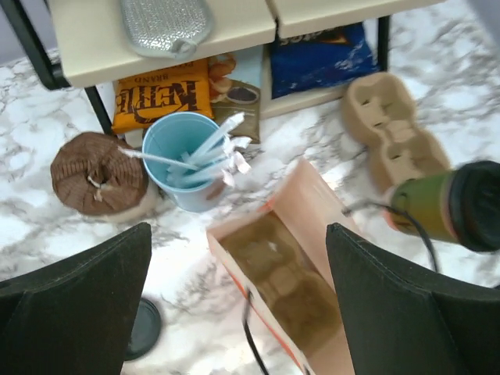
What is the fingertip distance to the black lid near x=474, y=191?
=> roughly 24.1 centimeters
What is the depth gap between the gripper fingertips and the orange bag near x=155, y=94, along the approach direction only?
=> Around 34.0 centimeters forward.
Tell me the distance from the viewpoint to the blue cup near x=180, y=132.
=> About 44.3 centimeters.
